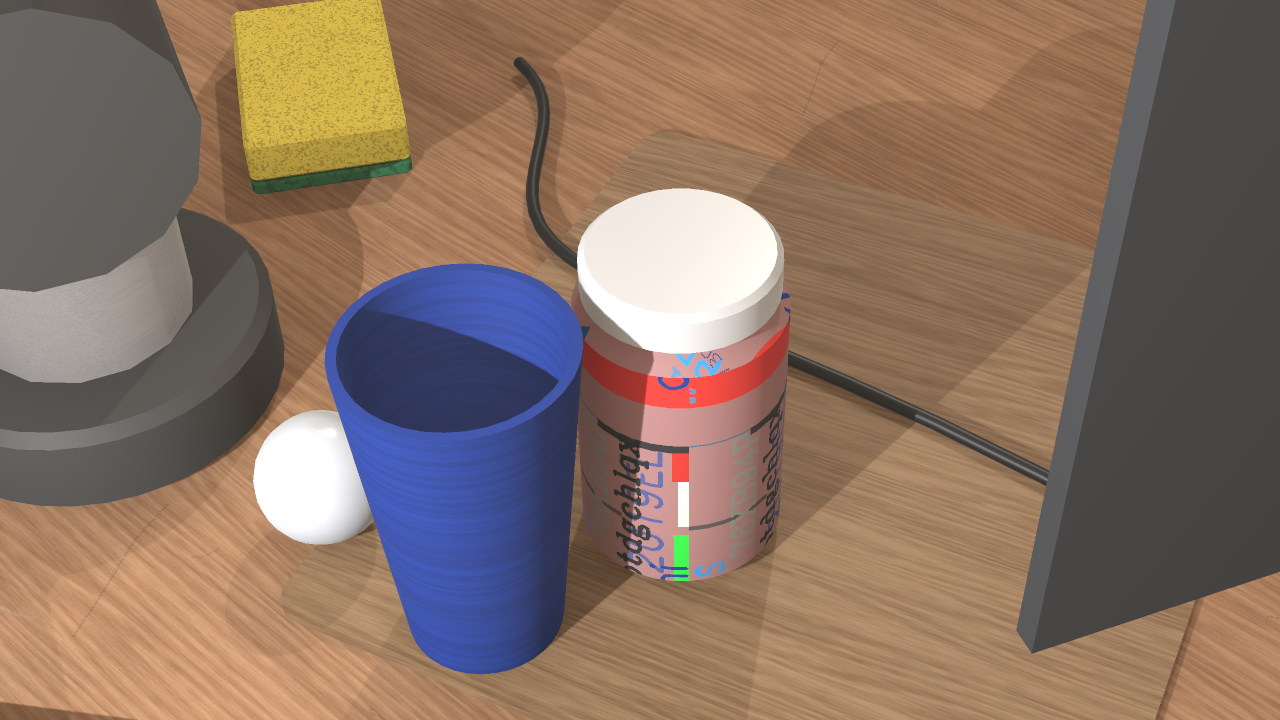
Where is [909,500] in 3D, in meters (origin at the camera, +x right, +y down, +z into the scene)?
(0.088, 0.046, 0.587)

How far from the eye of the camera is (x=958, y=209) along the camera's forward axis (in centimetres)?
69.9

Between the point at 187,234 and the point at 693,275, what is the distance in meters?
0.23

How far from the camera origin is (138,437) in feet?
1.89

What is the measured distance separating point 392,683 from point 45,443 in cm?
13.9

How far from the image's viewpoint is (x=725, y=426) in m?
0.51

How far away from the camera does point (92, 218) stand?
0.53m

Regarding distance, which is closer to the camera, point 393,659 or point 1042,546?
point 1042,546

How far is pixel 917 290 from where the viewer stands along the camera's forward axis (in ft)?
2.17

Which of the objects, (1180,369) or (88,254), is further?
(88,254)

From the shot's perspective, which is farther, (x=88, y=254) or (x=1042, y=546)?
(x=88, y=254)

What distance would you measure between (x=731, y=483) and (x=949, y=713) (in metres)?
0.09

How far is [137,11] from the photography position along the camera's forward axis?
515mm

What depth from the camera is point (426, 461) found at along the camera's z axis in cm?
46.1

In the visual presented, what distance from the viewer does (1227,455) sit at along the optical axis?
427 millimetres

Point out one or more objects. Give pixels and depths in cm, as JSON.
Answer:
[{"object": "sponge", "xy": [318, 95], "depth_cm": 71.9}, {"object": "cup", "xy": [472, 488], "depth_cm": 47.0}]

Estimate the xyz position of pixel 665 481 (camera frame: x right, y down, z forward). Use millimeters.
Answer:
(7, 36, 525)

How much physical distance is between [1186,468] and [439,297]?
208 mm
